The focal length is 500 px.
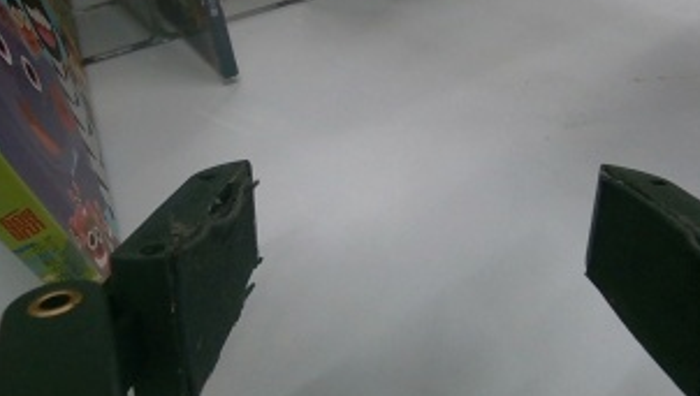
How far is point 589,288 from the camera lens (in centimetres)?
14.5

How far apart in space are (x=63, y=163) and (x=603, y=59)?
0.233m

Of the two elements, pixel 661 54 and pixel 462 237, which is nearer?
pixel 462 237

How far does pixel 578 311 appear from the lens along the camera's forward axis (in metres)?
0.140

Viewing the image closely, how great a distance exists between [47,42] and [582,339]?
178mm

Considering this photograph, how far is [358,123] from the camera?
0.193 metres

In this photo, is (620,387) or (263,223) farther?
(263,223)

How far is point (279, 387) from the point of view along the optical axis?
0.402 feet

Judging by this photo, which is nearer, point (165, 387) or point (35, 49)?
point (165, 387)

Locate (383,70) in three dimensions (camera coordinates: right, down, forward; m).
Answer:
(0.015, -0.057, 0.219)

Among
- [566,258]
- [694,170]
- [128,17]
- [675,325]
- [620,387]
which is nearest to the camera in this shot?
[675,325]

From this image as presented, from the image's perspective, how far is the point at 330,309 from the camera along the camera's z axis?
137 mm

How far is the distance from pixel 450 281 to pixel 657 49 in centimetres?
19.2

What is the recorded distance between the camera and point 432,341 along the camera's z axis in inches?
5.20

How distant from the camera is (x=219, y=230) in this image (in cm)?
7.7

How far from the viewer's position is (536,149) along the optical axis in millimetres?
187

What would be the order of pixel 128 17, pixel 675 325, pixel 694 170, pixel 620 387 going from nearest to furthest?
1. pixel 675 325
2. pixel 620 387
3. pixel 694 170
4. pixel 128 17

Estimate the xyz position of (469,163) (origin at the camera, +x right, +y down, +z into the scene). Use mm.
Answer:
(44, -13, 180)

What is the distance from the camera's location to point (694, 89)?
0.223 m

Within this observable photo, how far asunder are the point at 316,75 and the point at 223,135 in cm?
5.2

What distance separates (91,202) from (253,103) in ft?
0.269

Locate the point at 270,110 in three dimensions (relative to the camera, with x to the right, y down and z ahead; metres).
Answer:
(-0.031, -0.035, 0.196)
